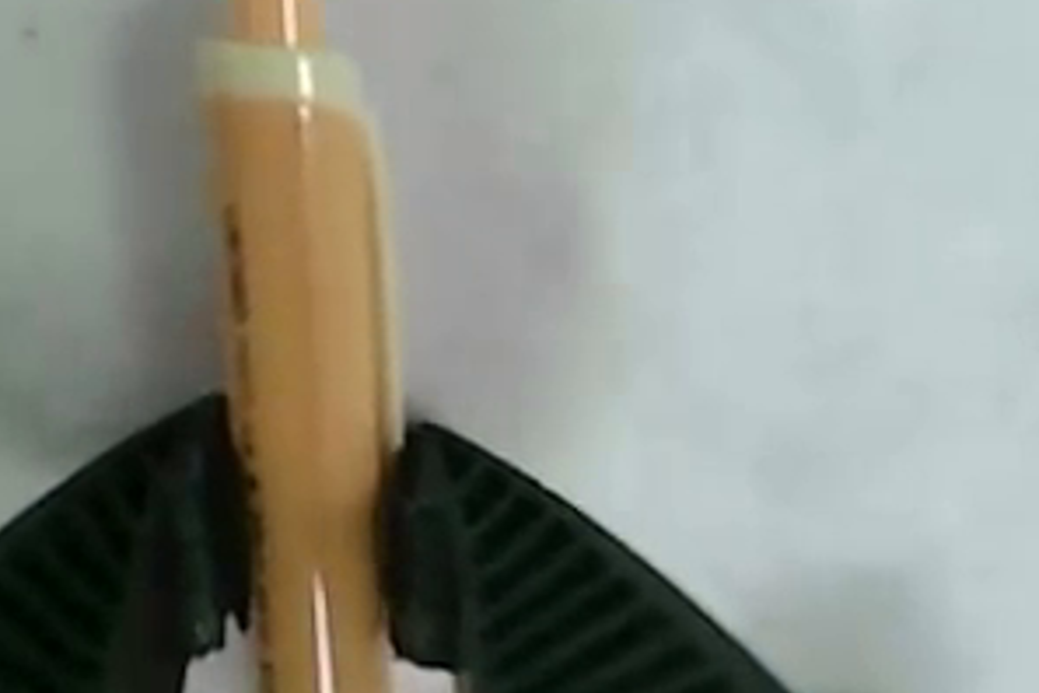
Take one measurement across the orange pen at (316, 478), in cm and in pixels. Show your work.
True span ≈ 1.2 cm
Opposite edges: (245, 484), (391, 473)
Span in the image = √((391 − 245)² + (484 − 473)²) = 146 px
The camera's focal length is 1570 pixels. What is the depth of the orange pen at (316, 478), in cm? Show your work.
Distance from the camera = focal length × true span / span in the image = 1570 × 1.2 / 146 = 12.9 cm
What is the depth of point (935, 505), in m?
0.161
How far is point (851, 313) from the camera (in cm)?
15.5
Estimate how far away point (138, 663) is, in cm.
10.7
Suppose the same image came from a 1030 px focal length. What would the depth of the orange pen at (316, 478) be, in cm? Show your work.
Distance from the camera = focal length × true span / span in the image = 1030 × 1.2 / 146 = 8.5 cm
